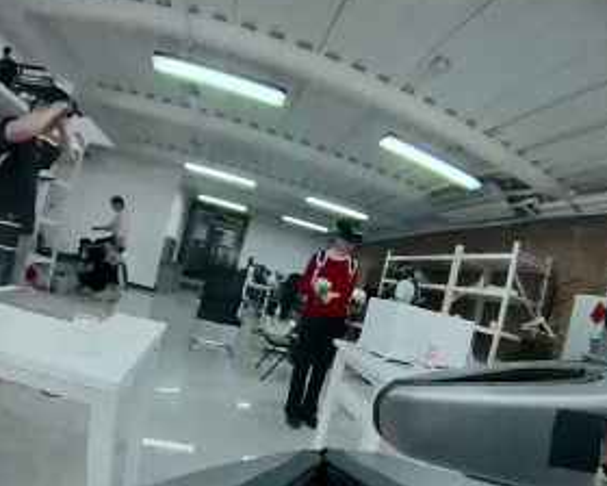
Prompt: What is the distance between the spot at pixel (207,283) and the spot at pixel (293,139), measured point to point? Measure in feet. No need to be exact.
Response: approximately 8 feet

Prompt: What is the distance between the spot at pixel (315,96) and the spot at pixel (317,363), measured point to point? Measure in feet. No need to be exact.
Response: approximately 9 feet

Prompt: What is the distance between the spot at pixel (141,172) and the spot at pixel (428,421), measured point to point? Measure in feet. No need to be exact.
Response: approximately 23 feet

Prompt: What distance separates the spot at pixel (315,96) from the camera? Measure in feet. No need to be exact.
Response: approximately 11 feet

Prompt: Please tell me the depth of the spot at pixel (317,363) as seen from the camera. Measure in feet. No need to be exact.
Response: approximately 8 feet

Prompt: How far is the spot at pixel (141,172) from where the picture was taken? Measure in feet. No need to be exact.
Response: approximately 20 feet

